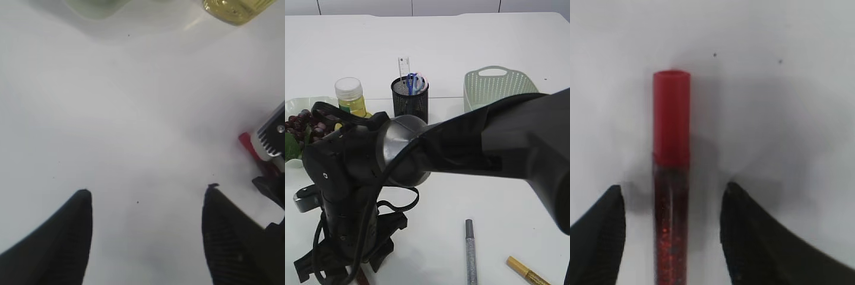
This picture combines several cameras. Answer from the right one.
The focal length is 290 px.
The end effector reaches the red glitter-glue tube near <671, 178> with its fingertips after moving 0 millimetres to the right, 15 millimetres up and 12 millimetres back.
